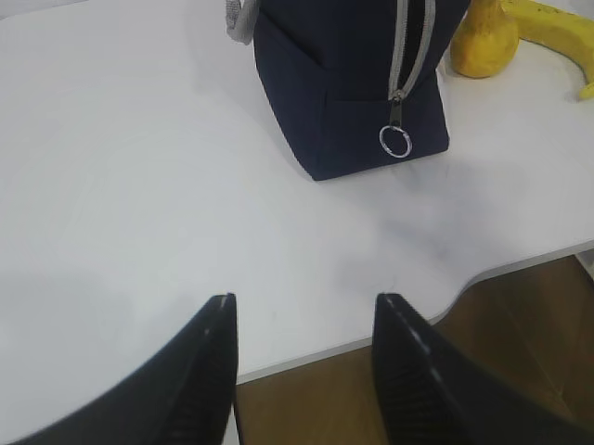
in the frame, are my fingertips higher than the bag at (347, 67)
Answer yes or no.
no
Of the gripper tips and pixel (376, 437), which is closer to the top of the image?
the gripper tips
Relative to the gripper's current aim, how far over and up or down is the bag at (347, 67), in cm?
right by 3.4 and up by 4.8
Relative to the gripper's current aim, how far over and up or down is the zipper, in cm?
right by 7.6 and up by 2.5
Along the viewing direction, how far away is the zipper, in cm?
36.7
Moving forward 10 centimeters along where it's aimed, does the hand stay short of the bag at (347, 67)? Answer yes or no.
yes
